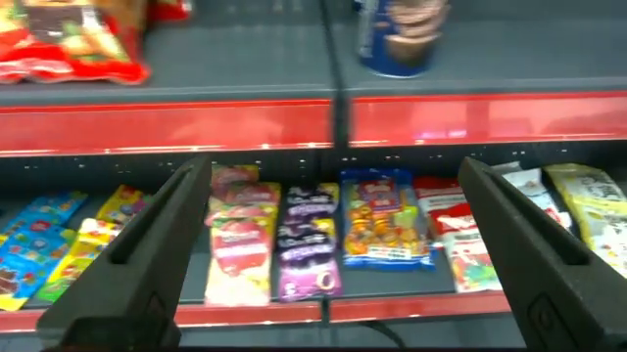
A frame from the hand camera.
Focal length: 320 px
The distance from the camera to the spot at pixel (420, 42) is 24.9 centimetres.
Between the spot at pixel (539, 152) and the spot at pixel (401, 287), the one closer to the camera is the spot at pixel (401, 287).
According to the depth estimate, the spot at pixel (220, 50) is 31.5 centimetres from the camera.
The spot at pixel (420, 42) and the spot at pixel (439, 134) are 7.4 centimetres apart.
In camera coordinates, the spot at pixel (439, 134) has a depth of 26.6 centimetres.
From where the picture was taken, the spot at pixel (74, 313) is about 6.6 centimetres away.
